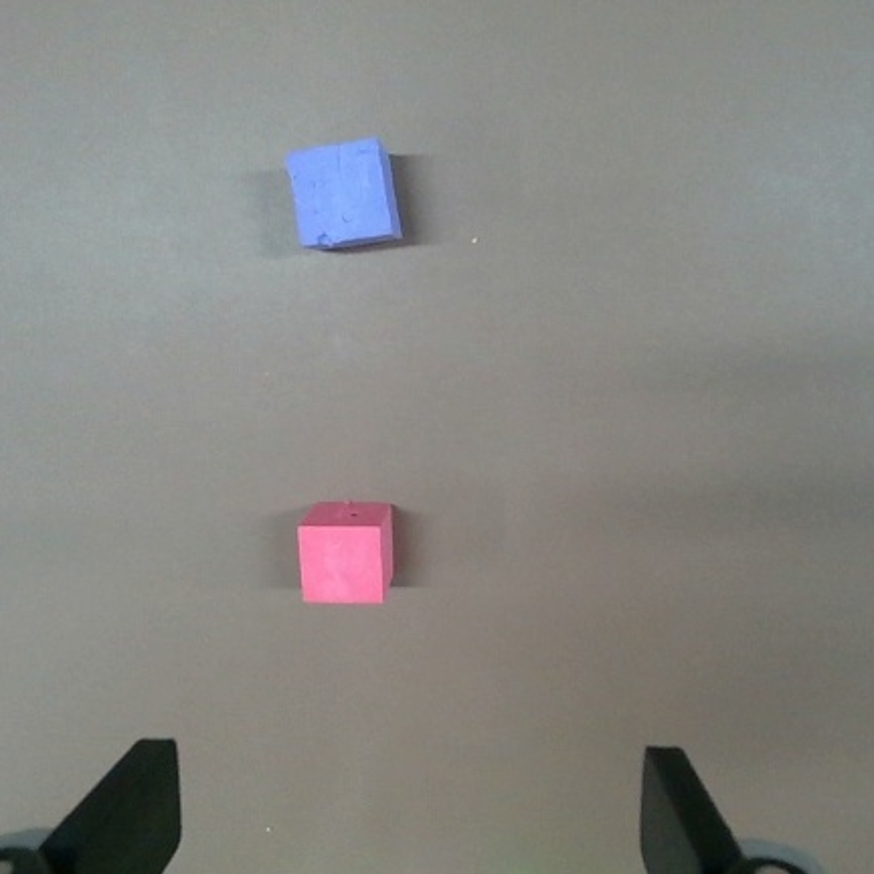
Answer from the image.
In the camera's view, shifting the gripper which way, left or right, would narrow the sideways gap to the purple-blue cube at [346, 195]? left
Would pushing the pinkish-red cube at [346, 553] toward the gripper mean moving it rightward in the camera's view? yes
